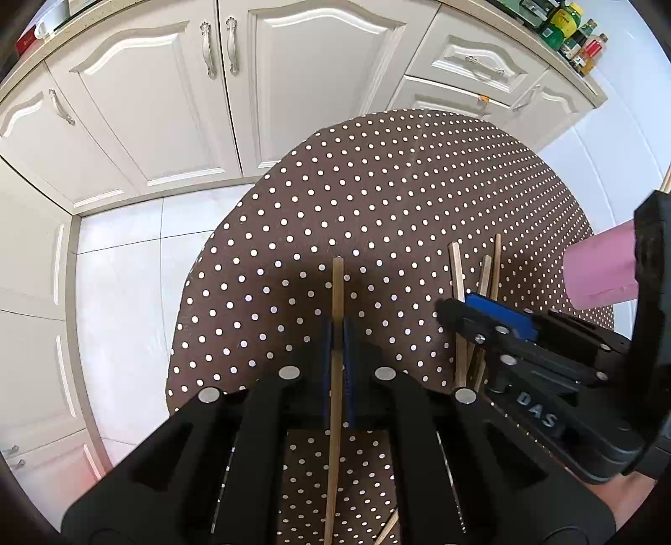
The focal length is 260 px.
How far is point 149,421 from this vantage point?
23.78 inches

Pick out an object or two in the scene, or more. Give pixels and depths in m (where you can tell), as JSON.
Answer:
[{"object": "pink cup-shaped holder", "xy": [600, 268]}, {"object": "single pale wooden chopstick", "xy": [336, 289], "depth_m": 0.132}]

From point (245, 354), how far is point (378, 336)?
7.8 cm

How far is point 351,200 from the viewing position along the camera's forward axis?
0.554 ft

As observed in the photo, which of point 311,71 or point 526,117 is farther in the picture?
point 526,117

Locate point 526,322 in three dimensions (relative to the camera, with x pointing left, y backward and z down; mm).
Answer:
(-114, -122, 38)

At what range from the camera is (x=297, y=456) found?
0.122 m

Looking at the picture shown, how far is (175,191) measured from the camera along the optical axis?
795mm

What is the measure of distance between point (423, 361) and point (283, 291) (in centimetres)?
9.8

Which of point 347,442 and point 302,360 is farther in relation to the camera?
point 347,442

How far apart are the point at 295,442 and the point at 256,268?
108 millimetres

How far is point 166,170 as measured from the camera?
0.649m

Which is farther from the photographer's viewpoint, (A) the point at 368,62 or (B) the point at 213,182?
(B) the point at 213,182

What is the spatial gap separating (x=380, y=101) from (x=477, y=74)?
0.907ft

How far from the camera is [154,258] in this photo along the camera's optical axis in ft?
2.473

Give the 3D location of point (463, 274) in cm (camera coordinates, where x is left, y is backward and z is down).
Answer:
(-9.2, -17.3, 1.1)

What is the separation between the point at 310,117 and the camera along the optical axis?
23.45 inches

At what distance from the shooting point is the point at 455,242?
174mm
